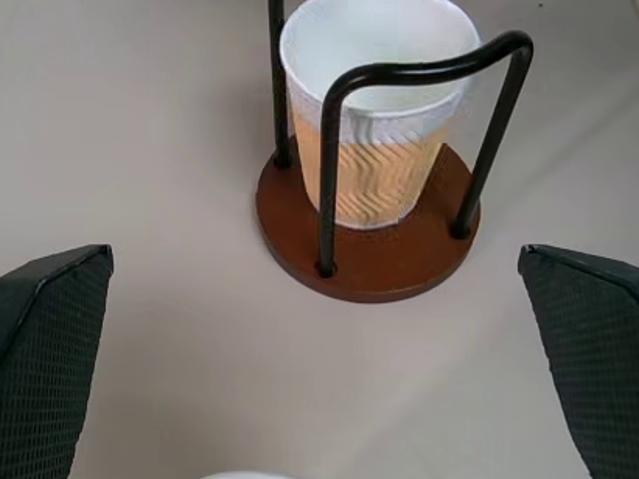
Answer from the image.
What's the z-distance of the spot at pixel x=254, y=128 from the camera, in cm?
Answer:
32.7 cm
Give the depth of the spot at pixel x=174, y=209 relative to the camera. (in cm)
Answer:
29.9 cm
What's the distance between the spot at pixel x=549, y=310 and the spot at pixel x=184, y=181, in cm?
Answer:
23.6 cm
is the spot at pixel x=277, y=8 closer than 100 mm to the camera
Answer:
no
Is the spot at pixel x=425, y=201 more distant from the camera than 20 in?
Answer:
no
